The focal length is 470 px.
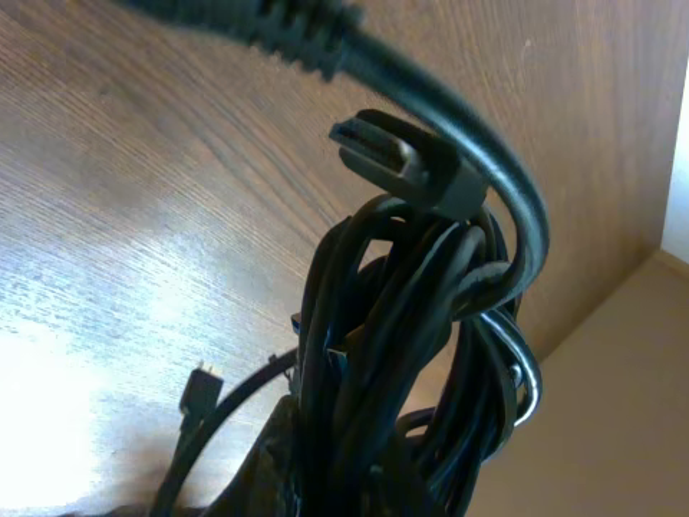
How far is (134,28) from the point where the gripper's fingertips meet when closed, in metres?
0.201

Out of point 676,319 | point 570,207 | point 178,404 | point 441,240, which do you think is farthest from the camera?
point 676,319

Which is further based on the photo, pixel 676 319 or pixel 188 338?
pixel 676 319

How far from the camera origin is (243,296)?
344 mm

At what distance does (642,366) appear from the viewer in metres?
0.833

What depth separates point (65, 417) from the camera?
319mm

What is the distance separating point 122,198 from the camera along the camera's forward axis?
25.1 cm

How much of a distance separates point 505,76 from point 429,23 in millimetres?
97

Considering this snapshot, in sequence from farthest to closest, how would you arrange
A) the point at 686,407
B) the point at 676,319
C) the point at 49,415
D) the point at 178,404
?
the point at 676,319, the point at 686,407, the point at 178,404, the point at 49,415

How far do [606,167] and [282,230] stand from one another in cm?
42.4

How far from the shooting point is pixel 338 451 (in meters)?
0.088

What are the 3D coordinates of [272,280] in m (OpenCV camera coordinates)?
(-0.054, 0.017, 0.351)

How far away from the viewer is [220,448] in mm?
448

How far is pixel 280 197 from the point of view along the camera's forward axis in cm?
31.0

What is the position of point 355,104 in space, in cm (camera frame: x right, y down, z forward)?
(0.7, -9.9, 29.8)

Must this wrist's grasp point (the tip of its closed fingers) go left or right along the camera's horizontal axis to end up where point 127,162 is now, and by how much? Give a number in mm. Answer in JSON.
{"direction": "left", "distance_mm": 112}

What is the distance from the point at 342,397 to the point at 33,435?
1.046 feet

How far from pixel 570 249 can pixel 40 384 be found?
60.9cm

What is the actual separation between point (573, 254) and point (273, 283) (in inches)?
18.68

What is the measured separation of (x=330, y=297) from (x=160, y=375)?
0.289m

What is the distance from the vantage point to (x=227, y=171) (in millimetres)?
277

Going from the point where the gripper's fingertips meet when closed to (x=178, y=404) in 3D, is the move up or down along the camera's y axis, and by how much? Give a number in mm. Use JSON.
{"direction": "down", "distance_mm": 84}

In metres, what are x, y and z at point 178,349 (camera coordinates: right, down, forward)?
(-0.121, 0.067, 0.339)

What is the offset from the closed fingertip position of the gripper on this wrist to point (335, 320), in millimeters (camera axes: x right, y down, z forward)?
(-1, -21, 4)

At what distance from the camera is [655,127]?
556mm

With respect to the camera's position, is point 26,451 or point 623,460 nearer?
point 26,451
